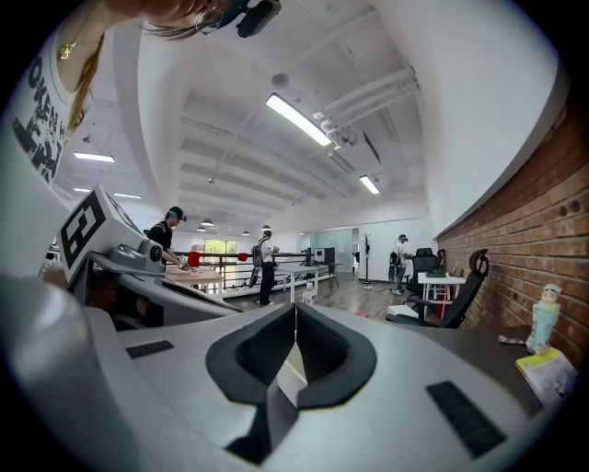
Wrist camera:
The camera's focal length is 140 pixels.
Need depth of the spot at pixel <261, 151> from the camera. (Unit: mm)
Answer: 2930 millimeters
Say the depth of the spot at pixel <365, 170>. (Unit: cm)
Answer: 263.8 centimeters
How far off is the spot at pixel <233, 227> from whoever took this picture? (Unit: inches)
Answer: 241.1 inches
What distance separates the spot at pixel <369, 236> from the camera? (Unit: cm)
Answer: 472.9 centimeters
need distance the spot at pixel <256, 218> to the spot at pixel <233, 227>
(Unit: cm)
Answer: 116.1 centimeters
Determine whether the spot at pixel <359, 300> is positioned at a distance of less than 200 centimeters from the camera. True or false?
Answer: false
